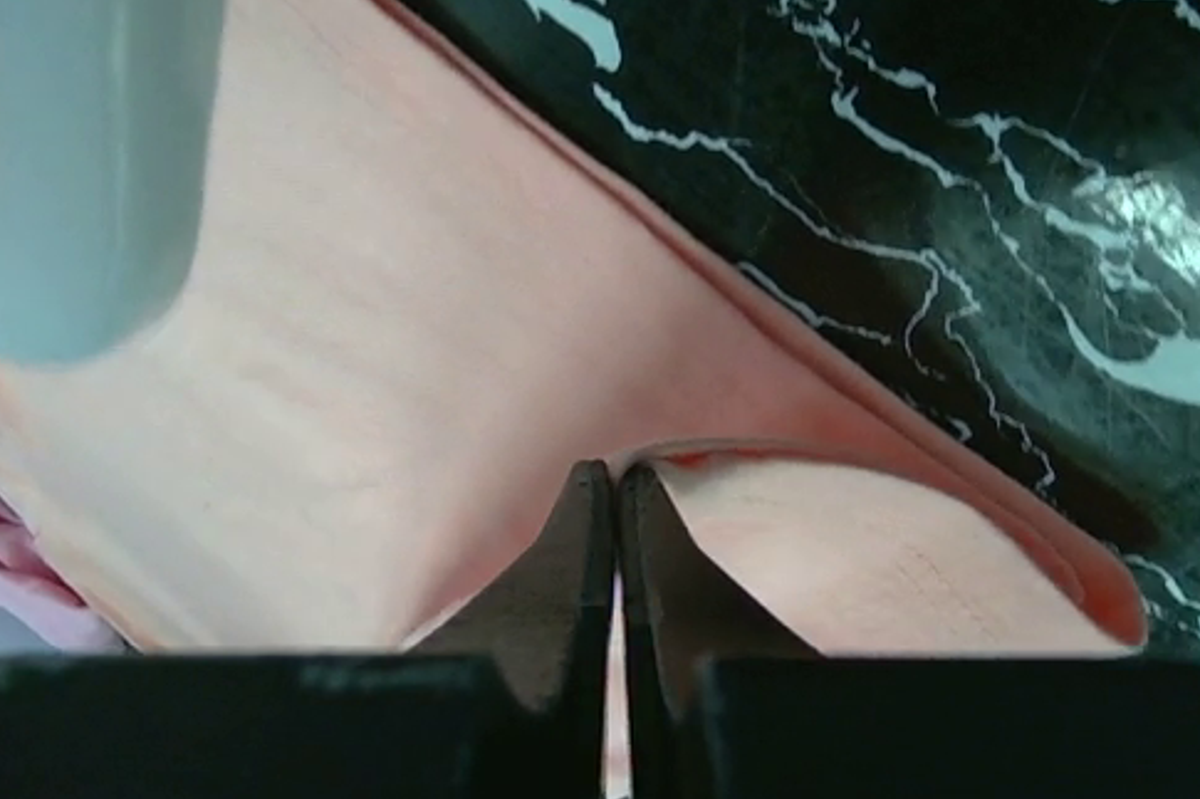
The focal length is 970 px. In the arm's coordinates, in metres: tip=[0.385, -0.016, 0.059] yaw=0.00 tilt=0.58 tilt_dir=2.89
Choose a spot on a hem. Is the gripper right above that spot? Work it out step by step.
Hem: pixel (891, 545)
Going straight down, the gripper lands at: (758, 315)
Error right in the picture ~ 0.035 m
Error up in the picture ~ -0.045 m
Picture right, in the arm's axes = (cos(yaw), sin(yaw)) = (cos(0.00), sin(0.00)) = (1.000, 0.000)
Picture up, in the arm's axes = (-sin(yaw), cos(yaw)) = (0.000, 1.000)
Move = error right * picture right + error up * picture up = 0.035 * (1.000, 0.000) + (-0.045) * (0.000, 1.000) = (0.035, -0.045) m
New position = tip + move = (0.385, -0.016) + (0.035, -0.045) = (0.420, -0.061) m
Distance to move = sqrt(0.035**2 + (-0.045)**2) = 0.057 m
Lined up (within 0.02 m)? 0.057 >= 0.02, so no
